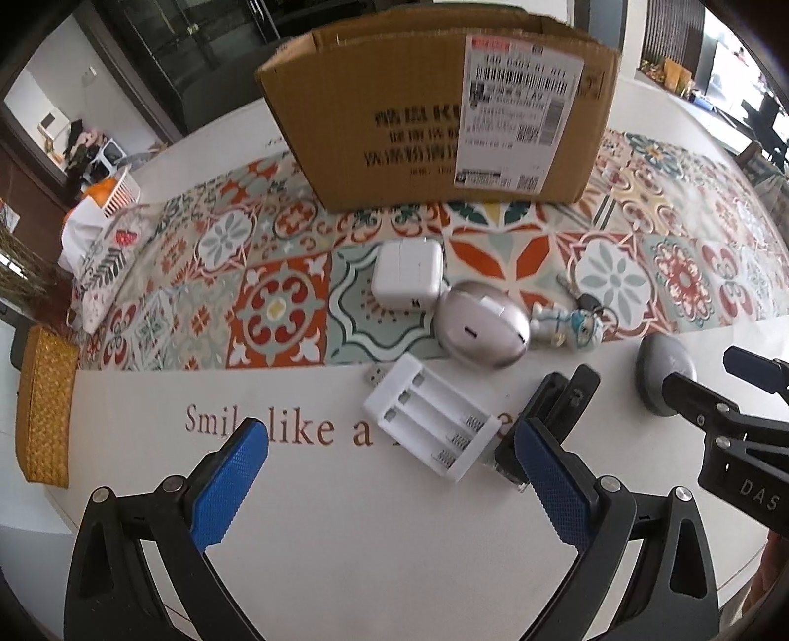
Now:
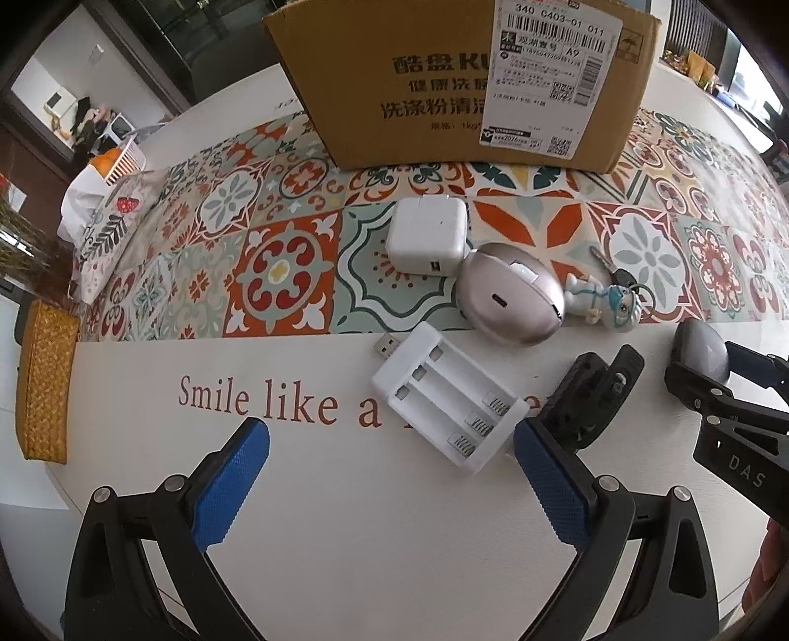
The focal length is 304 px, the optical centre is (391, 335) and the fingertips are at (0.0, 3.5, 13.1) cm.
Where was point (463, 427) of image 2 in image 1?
[444, 442]
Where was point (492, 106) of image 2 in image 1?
[464, 151]
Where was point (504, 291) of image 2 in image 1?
[475, 323]
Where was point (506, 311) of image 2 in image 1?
[477, 341]
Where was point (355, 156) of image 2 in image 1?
[342, 200]
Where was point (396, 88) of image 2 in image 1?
[377, 139]
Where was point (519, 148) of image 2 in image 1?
[490, 187]
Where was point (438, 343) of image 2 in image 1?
[419, 371]
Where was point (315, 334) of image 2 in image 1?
[311, 365]
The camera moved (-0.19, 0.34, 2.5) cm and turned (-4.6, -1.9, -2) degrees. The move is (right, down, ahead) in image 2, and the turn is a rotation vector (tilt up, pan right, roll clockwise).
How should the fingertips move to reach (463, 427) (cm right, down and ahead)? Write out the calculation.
In image 1: (444, 442)
Lens distortion: small
Corrected for the turn = (444, 442) rotated by (4.6, 1.9, 2) degrees = (450, 418)
Shift in x = 450 - 463 = -13 px
Pixels from centre = 450 - 391 = 59 px
Depth = (focal length * move right - pixels from centre * move ahead) / shift = (304 * (-0.19) - 59 * 2.5) / (-13) = (-57.76 - 147.5) / (-13) = -205.26 / (-13) = 15.8 cm
Right of the camera ≈ 3.9 cm
Down from the camera ≈ 5.0 cm
Offset = (right, down, depth) - fingertips = (3.9, 5.0, 15.8) - (0.0, 3.5, 13.1) = (3.9, 1.5, 2.7) cm
Between the fingers? no
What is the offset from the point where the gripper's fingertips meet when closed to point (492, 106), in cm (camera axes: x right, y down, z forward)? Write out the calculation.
In image 1: (464, 151)
Lens distortion: too large to triangulate
Estimated depth ≈ 14.4 cm
Right of the camera ≈ 6.4 cm
Down from the camera ≈ -14.5 cm
Offset = (right, down, depth) - fingertips = (6.4, -14.5, 14.4) - (0.0, 3.5, 13.1) = (6.4, -18.0, 1.3) cm
Between the fingers? no
